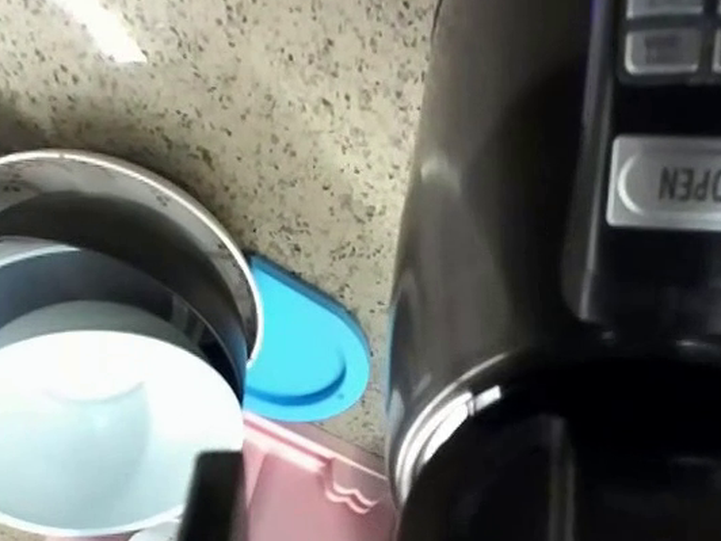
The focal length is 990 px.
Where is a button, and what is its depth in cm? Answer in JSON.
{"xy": [693, 183], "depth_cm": 20.1}
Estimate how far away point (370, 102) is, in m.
0.44
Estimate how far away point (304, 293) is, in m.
0.53
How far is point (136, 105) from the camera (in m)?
0.47
